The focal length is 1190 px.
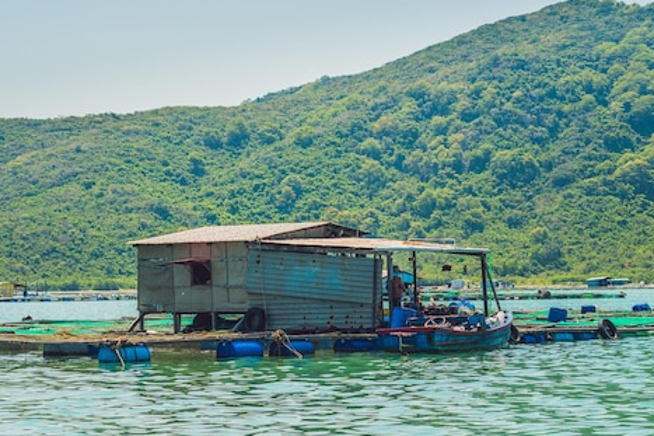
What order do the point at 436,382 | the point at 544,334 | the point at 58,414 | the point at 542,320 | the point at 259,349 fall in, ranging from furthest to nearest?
the point at 542,320, the point at 544,334, the point at 259,349, the point at 436,382, the point at 58,414

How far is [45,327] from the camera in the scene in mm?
60287

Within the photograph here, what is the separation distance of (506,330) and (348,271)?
22.5ft

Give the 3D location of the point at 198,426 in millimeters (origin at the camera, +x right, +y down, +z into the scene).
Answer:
(-2851, 4618, 26226)

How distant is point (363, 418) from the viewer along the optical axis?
27135 mm

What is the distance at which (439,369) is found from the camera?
127 ft

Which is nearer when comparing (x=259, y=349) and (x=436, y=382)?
(x=436, y=382)

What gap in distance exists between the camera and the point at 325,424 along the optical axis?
86.4 feet

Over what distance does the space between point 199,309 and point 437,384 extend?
17.4 m

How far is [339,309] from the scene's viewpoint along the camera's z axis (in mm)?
47449

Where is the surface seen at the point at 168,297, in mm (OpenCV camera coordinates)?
(-6664, 3362, 49985)

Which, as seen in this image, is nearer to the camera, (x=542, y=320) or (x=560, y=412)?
(x=560, y=412)

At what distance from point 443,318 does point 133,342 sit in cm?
1180

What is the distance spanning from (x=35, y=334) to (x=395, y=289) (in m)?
16.4

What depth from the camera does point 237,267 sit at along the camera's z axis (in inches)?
1895

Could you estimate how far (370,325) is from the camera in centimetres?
4701

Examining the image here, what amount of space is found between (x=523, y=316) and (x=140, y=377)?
36.4m

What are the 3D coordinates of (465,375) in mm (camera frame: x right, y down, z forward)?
(4290, 4854, 36772)

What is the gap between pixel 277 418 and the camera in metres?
27.4

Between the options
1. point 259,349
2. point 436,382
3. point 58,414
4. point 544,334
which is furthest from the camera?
point 544,334

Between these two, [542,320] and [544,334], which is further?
[542,320]

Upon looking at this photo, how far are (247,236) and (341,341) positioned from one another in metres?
6.41

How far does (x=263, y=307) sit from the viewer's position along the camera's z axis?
47.5 metres
